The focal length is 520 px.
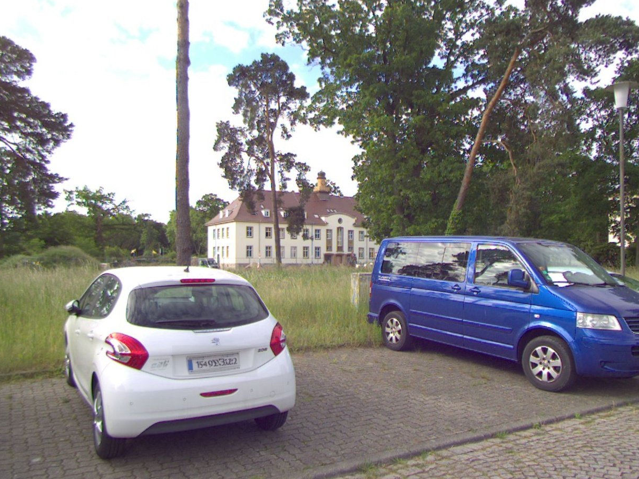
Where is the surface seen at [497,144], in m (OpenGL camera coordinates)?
(12.47, 6.36, -36.54)

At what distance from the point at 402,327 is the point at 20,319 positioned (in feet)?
21.7

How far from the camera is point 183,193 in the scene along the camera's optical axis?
56.3 feet

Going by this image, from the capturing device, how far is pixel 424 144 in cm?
4209

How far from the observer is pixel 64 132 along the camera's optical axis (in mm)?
41198

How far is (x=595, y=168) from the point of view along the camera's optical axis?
40.6m

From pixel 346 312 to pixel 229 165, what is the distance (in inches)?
1743

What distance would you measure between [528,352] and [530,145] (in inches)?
1208

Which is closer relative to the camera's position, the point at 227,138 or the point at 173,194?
the point at 173,194

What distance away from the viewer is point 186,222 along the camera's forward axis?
17161 mm

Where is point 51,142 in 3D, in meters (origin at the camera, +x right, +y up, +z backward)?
(-22.60, 7.82, -43.67)

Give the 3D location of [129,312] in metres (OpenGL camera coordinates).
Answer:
(-1.57, -0.58, -4.27)

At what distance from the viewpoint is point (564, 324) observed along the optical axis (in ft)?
20.6

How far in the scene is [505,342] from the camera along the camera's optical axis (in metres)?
7.08

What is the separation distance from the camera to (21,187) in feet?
135

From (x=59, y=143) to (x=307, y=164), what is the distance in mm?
22339

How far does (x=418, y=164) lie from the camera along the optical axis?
41.7 metres

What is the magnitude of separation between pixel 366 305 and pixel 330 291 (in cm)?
140

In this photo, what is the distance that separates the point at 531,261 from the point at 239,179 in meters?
45.8

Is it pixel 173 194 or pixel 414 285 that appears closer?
pixel 414 285

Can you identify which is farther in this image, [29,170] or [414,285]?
[29,170]

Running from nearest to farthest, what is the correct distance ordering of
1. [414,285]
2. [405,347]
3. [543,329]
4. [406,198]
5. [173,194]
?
1. [543,329]
2. [414,285]
3. [405,347]
4. [173,194]
5. [406,198]

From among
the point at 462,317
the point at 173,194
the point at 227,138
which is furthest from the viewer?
the point at 227,138
